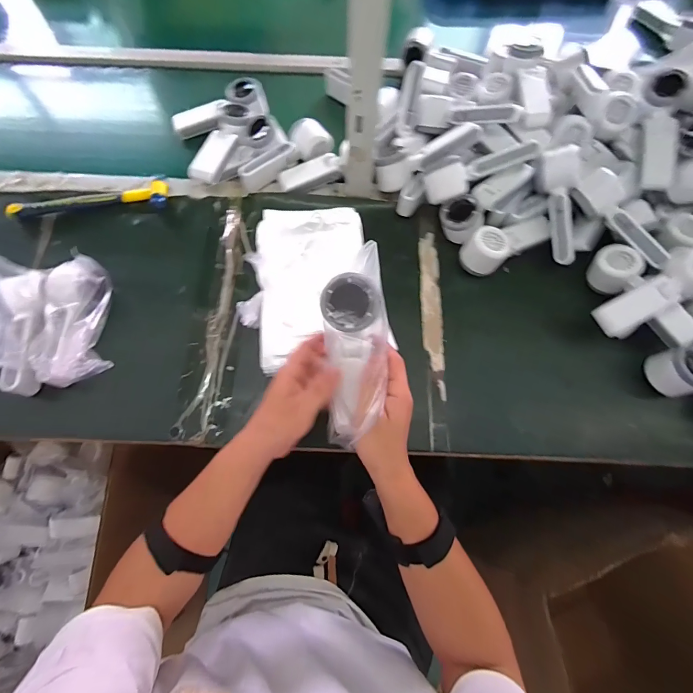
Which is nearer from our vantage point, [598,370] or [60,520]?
[598,370]

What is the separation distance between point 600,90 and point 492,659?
0.739m

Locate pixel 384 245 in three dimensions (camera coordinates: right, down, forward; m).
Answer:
(0.059, -0.157, 0.560)

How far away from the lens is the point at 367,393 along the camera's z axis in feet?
1.141

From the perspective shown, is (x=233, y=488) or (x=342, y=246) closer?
(x=233, y=488)

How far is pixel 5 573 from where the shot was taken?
2.188ft

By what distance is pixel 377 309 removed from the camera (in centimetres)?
35.0

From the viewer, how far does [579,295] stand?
55.2 cm

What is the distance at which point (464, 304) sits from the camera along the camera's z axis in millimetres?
610

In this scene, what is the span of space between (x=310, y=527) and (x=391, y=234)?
47.6 centimetres

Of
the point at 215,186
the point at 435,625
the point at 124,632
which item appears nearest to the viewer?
the point at 124,632

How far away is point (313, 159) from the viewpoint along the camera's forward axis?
0.618m

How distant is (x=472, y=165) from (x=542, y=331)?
0.891 feet

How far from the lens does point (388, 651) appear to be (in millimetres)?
393

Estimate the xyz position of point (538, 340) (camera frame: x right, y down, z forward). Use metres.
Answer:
(0.296, -0.009, 0.556)

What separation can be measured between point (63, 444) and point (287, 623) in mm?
593

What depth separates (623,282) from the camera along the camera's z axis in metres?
0.524

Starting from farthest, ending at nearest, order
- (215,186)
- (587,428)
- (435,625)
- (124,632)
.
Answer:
(215,186) → (587,428) → (435,625) → (124,632)

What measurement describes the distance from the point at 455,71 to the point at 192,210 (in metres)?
0.543

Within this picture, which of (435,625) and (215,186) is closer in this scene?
(435,625)

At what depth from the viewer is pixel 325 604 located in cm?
49.1

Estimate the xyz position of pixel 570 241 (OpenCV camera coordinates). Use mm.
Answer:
(341, -160, 551)

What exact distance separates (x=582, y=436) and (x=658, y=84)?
20.72 inches
